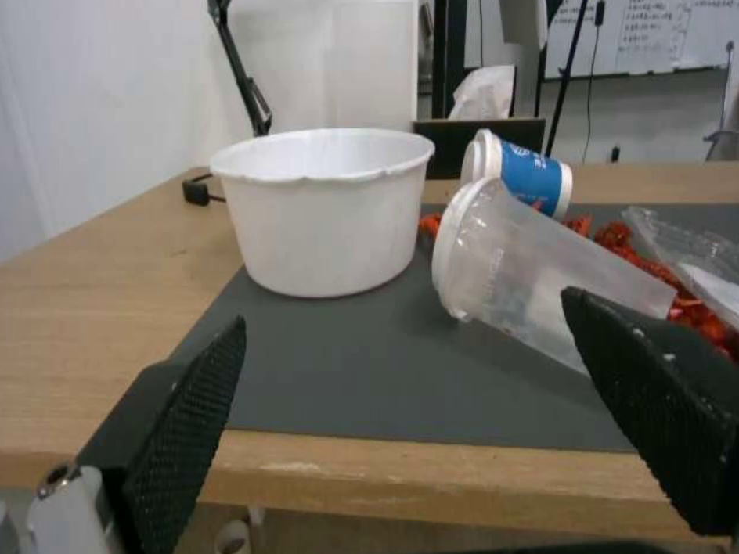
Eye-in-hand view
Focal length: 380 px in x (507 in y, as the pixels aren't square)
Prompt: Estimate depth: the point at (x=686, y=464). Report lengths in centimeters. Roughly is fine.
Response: 7 cm.

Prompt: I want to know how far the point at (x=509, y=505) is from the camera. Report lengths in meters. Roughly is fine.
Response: 0.19 m.

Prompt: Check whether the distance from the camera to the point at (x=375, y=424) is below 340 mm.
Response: Yes.

